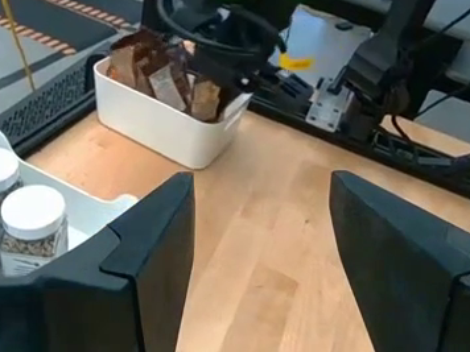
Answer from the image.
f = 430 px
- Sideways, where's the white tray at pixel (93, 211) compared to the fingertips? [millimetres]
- left: 134mm
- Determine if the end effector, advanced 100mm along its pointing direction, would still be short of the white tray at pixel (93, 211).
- yes
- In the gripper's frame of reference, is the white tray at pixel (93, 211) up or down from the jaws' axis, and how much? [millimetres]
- down: 170mm
